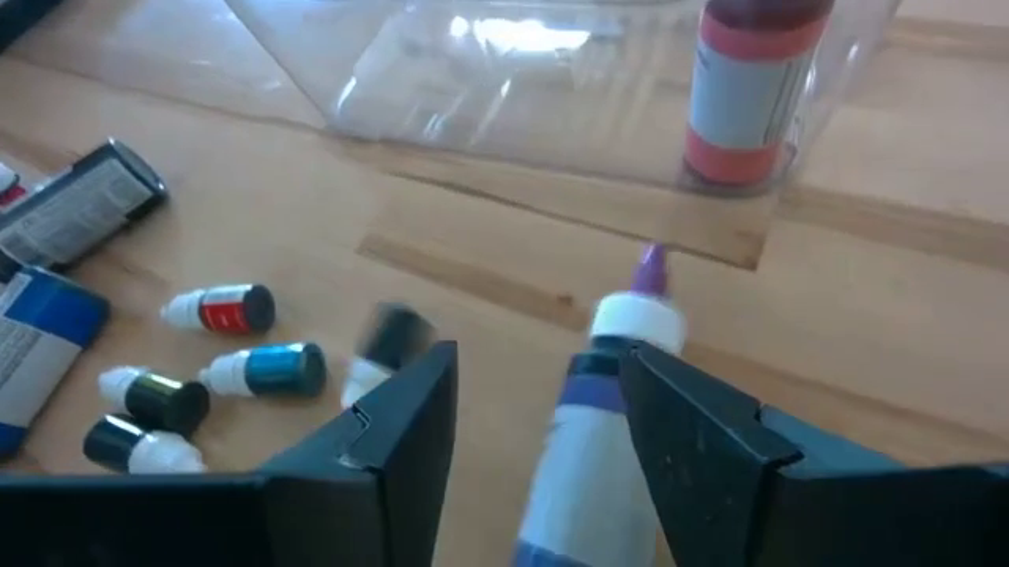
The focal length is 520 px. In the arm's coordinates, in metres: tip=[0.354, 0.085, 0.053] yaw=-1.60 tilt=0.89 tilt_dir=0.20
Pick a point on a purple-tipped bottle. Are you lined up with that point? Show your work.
Purple-tipped bottle: at (590, 522)
Spot straight below the gripper: (580, 417)
Gap right in the picture: about 0.001 m
Gap up in the picture: about -0.027 m
Picture right, in the arm's axes = (cos(yaw), sin(yaw)) = (cos(-1.60), sin(-1.60)) = (-0.029, -1.000)
Picture up, in the arm's axes = (-sin(yaw), cos(yaw)) = (1.000, -0.029)
Move = gap right * picture right + gap up * picture up = 0.001 * (-0.029, -1.000) + (-0.027) * (1.000, -0.029) = (-0.027, 0.000) m
Target = tip + move = (0.354, 0.085) + (-0.027, 0.000) = (0.327, 0.085) m
Length of the move = sqrt((-0.027)^2 + 0.000^2) = 0.027 m
Lined up (within 0.02 m)? 0.027 >= 0.02, so no
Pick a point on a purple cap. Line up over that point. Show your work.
Purple cap: at (650, 276)
Spot straight below the gripper: (580, 417)
Gap right in the picture: about 0.025 m
Gap up in the picture: about 0.054 m
Picture right, in the arm's axes = (cos(yaw), sin(yaw)) = (cos(-1.60), sin(-1.60)) = (-0.029, -1.000)
Picture up, in the arm's axes = (-sin(yaw), cos(yaw)) = (1.000, -0.029)
Move = gap right * picture right + gap up * picture up = 0.025 * (-0.029, -1.000) + 0.054 * (1.000, -0.029) = (0.053, -0.027) m
Target = tip + move = (0.354, 0.085) + (0.053, -0.027) = (0.407, 0.058) m
Length of the move = sqrt(0.053^2 + (-0.027)^2) = 0.059 m
Lined up before moving (within 0.02 m)? 0.059 >= 0.02, so no
